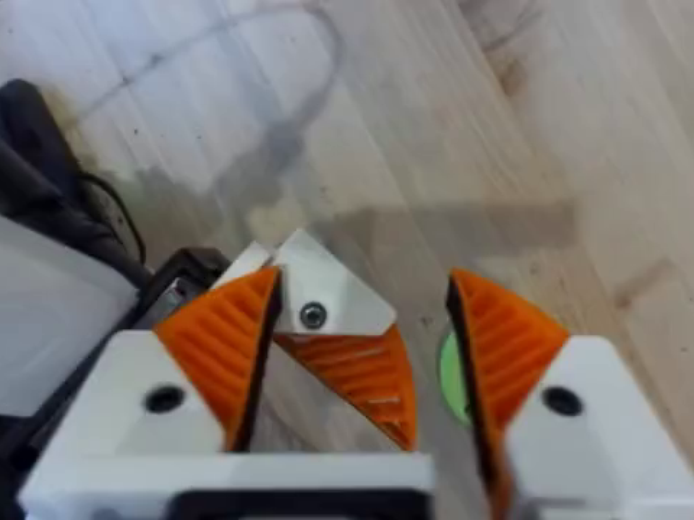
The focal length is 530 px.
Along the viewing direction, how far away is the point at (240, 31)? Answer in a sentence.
Its depth is about 36.1 cm.
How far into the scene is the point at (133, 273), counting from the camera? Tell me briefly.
About 20.4 cm.
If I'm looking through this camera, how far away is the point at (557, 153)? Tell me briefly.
Roughly 35.0 cm from the viewpoint.
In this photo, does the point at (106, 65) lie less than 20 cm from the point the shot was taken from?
No
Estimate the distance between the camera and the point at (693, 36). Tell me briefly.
33.4 cm from the camera.
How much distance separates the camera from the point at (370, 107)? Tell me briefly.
About 35.8 cm.
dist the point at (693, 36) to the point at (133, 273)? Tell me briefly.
36.1 cm
